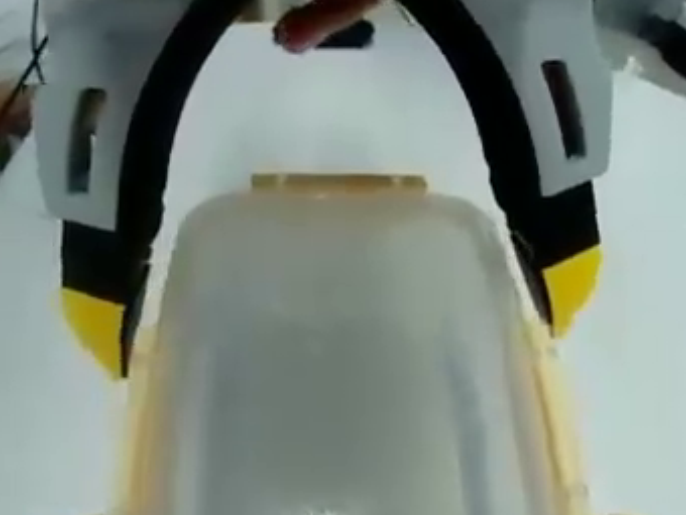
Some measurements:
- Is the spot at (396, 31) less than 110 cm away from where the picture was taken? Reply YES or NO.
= YES
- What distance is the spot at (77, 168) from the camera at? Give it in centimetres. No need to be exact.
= 8
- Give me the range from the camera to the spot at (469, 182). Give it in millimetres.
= 268
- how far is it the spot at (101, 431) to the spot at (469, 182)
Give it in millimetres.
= 252
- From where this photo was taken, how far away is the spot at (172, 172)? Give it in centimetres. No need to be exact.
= 26
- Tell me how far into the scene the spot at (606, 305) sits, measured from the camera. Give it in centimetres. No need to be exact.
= 21
